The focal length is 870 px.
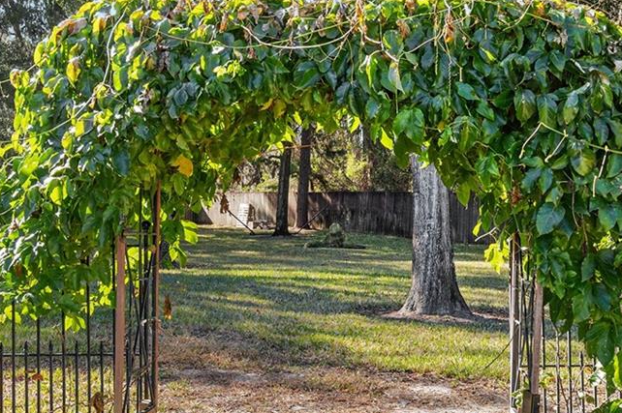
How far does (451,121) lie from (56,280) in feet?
7.25

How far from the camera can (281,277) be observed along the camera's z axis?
602 inches

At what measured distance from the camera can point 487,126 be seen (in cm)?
366

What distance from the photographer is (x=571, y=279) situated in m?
3.79

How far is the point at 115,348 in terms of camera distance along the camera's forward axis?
4528mm

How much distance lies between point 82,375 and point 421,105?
17.4 ft

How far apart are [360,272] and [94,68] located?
41.3 feet

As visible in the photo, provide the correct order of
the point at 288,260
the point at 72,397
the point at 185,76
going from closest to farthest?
the point at 185,76 → the point at 72,397 → the point at 288,260

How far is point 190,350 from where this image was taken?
861cm

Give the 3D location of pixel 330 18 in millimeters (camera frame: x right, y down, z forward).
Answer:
(90, -830, 3823)

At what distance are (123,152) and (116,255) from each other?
31.4 inches

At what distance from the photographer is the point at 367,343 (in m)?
9.11

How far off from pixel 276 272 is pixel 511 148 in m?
12.5

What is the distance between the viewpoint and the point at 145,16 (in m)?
4.00

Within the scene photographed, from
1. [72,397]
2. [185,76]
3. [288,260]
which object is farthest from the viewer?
[288,260]

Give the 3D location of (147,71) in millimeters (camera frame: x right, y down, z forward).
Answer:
(-730, -610, 3915)

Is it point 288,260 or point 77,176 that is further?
point 288,260

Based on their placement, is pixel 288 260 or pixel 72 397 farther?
pixel 288 260

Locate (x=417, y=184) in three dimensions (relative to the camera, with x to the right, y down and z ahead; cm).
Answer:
(137, -29, 1112)

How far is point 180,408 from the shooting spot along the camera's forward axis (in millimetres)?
6428

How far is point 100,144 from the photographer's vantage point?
4.01 m

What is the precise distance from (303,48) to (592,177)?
4.41 feet
